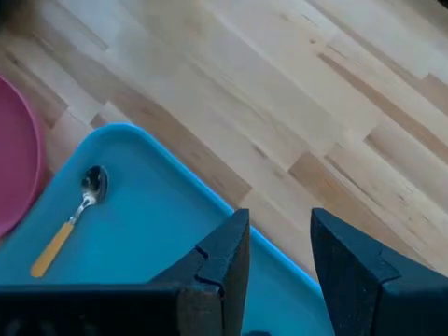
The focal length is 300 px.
Operator: need to line up on the tray at [138, 234], how much each way
(in millimetres) Answer in JSON. Positive means right and down.
Robot: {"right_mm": -169, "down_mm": 173}
Operator: How far ahead of the fingertips, along the approach axis, is the tray at [138, 234], in millimetres? Answer in JSON.
Robot: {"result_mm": 257}
